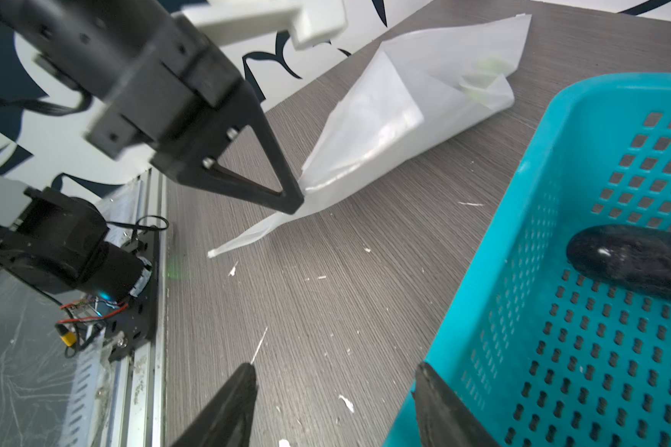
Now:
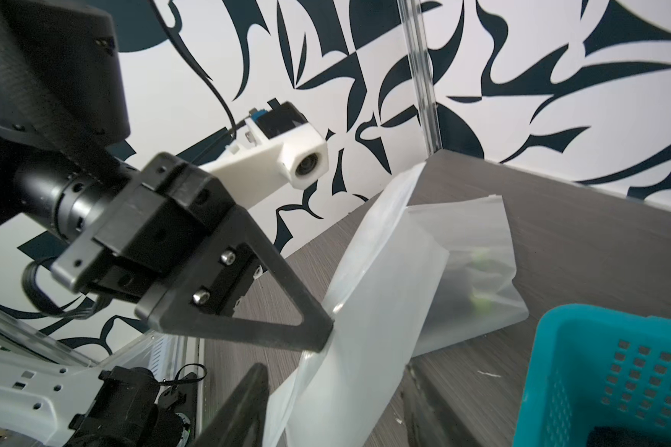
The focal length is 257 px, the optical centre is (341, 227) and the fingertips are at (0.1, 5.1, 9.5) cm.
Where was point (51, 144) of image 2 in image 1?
out of view
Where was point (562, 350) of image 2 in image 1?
[570, 133]
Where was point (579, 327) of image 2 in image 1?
[602, 101]
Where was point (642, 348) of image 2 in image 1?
out of view
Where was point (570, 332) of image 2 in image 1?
[586, 110]
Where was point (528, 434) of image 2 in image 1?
[518, 202]
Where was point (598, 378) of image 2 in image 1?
[595, 184]
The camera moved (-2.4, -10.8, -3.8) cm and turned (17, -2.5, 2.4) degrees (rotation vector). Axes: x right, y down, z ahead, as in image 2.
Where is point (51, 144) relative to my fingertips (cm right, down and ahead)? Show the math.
Same point in image 1: out of view, so can't triangulate
Estimated depth ≈ 12.0 cm
Right of the camera ≈ -13.6 cm
Down from the camera ≈ -3.6 cm
From the fingertips = (right, down, depth) - fingertips = (-13.6, -3.6, 12.0) - (0.1, 5.1, 9.5) = (-13.7, -8.7, 2.5) cm
Between the fingers? no
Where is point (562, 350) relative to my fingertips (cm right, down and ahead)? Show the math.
Same point in image 1: (570, 133)
Lens distortion: small, but non-square pixels can throw off triangulation
Estimated depth ≈ 21.6 cm
Right of the camera ≈ 18.7 cm
Down from the camera ≈ 9.7 cm
From the fingertips = (right, down, depth) - fingertips = (18.7, 9.7, 21.6) - (0.1, 5.1, 9.5) = (18.6, 4.6, 12.1) cm
Between the fingers? no
